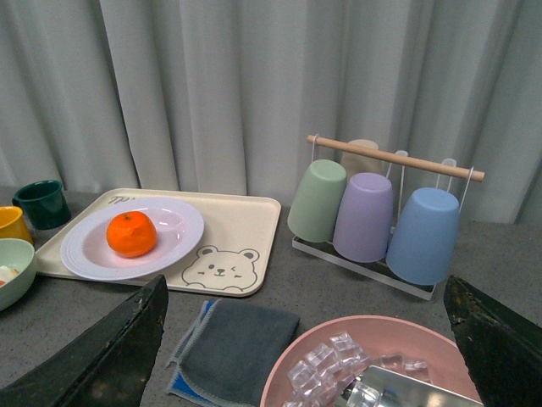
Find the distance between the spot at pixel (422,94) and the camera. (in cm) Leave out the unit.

60.4

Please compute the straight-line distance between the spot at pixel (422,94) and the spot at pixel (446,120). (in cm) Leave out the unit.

6.6

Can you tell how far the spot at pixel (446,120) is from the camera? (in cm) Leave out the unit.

58.3

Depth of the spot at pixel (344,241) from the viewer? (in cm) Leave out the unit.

46.1

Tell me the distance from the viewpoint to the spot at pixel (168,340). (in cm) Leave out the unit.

41.8

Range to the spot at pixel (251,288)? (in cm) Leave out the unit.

49.1

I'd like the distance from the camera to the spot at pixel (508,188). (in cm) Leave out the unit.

62.8

